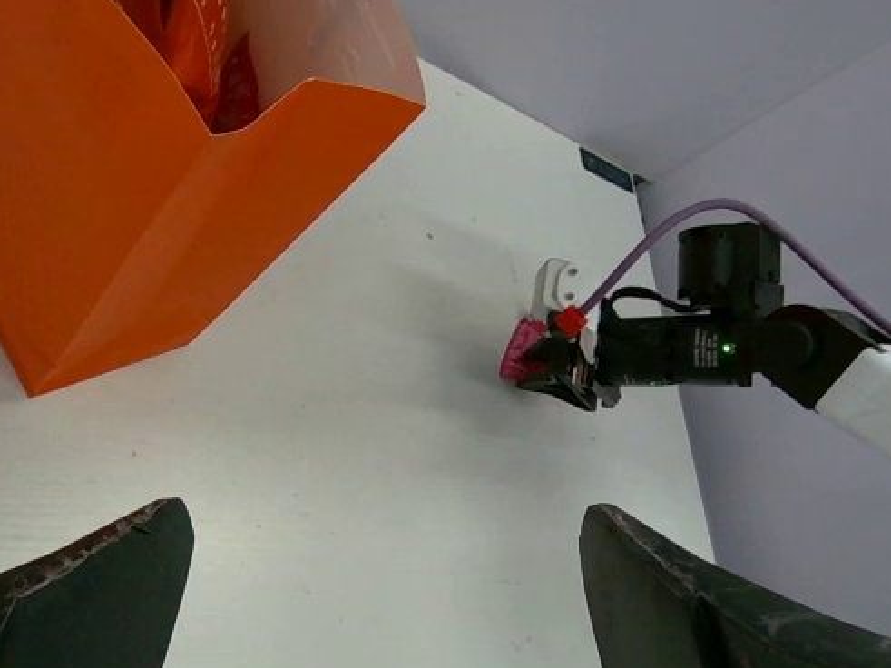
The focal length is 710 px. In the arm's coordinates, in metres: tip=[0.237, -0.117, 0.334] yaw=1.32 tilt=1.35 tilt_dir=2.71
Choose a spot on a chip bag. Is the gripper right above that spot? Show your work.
Chip bag: at (205, 49)
Where the gripper would land: (22, 647)
Offset right in the image ≈ -0.024 m, after correcting for the viewing angle (in raw pixels, the point is right of the landing spot)
Offset up in the image ≈ 0.212 m
Image right, in the arm's axes = (cos(yaw), sin(yaw)) = (cos(1.32), sin(1.32)) = (0.248, 0.969)
Image up, in the arm's axes = (-sin(yaw), cos(yaw)) = (-0.969, 0.248)
Move = offset right × image right + offset up × image up = -0.024 × (0.248, 0.969) + 0.212 × (-0.969, 0.248) = (-0.211, 0.029) m
Goal = tip + move = (0.237, -0.117) + (-0.211, 0.029) = (0.026, -0.088) m
Length of the move = √((-0.211)² + 0.029²) = 0.213 m
Lined up (within 0.02 m)? 0.213 ≥ 0.02, so no
